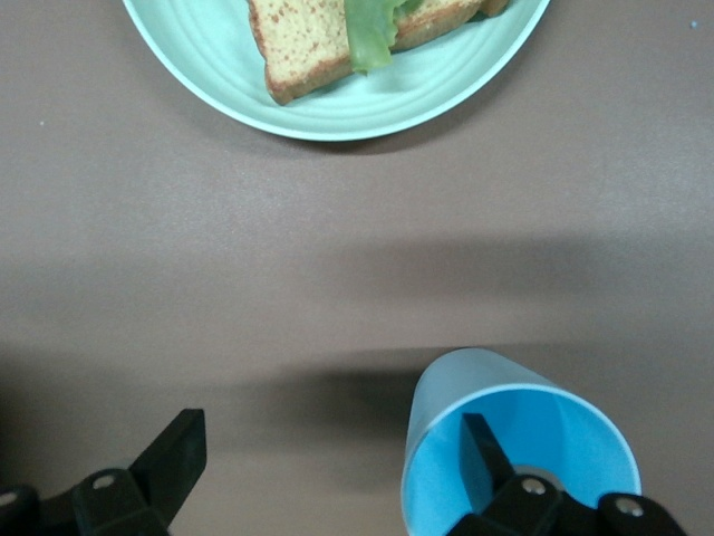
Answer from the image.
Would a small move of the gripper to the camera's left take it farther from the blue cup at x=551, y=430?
yes
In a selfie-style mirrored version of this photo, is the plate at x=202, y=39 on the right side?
yes
